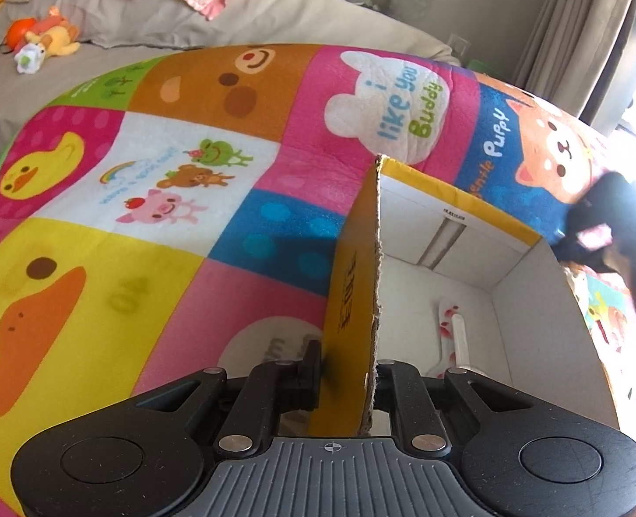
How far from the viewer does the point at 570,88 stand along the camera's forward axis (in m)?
0.532

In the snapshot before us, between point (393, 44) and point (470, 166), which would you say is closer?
point (470, 166)

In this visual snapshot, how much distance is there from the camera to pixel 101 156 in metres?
0.300

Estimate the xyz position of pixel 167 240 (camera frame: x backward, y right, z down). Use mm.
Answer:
(-204, -100, -13)

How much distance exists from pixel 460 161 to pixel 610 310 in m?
0.321

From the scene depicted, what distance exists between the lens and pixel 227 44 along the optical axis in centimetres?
80.8

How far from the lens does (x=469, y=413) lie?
0.222ft

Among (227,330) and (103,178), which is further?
(103,178)

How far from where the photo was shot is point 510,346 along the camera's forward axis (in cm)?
20.9

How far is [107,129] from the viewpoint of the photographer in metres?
0.315

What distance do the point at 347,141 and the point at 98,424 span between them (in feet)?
1.108

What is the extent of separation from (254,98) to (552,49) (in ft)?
2.539

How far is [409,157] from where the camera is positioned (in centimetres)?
34.3

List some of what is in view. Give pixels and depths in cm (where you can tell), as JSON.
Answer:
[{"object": "yellow cardboard box", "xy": [357, 286]}, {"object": "grey sofa", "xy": [199, 28], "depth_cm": 77.8}, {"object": "colourful play mat", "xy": [112, 243], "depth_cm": 19.0}]

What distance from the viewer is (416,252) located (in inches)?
9.32

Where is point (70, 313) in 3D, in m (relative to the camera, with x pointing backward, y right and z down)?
(-0.143, -0.138, 0.029)

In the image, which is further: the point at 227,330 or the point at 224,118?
the point at 224,118

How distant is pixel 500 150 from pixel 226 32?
34.01 inches
